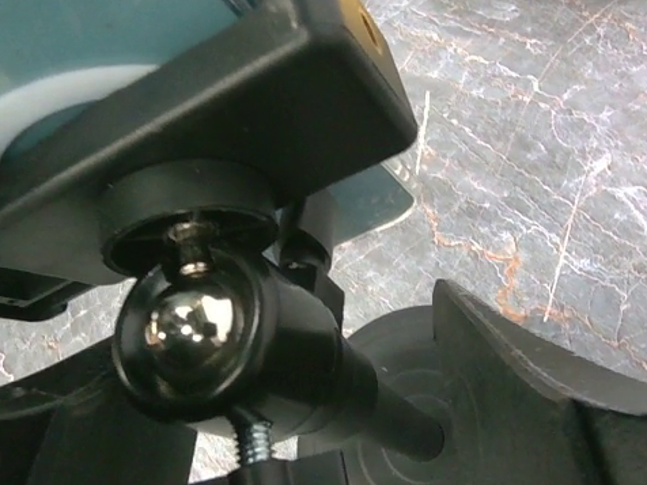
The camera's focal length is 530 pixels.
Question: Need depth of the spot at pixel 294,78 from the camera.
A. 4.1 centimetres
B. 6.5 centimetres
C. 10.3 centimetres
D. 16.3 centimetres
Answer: B

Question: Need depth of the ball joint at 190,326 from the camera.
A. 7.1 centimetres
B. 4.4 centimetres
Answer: A

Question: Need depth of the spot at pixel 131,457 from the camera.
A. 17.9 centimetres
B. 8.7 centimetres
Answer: B

